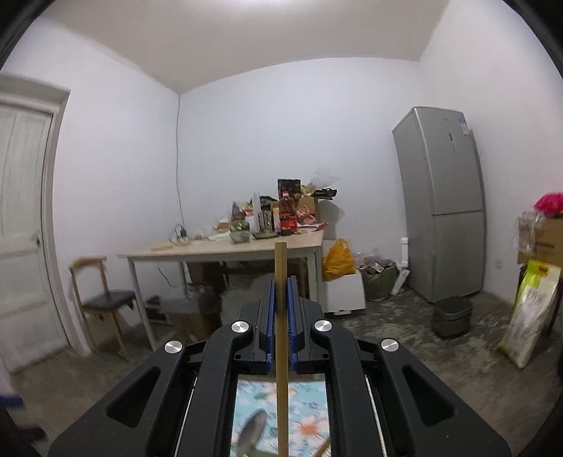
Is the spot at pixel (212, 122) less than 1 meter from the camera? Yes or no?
no
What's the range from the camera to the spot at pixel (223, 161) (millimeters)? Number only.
2294
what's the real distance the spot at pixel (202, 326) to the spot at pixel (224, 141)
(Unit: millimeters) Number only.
1957
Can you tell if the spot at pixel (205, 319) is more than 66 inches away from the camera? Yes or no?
no
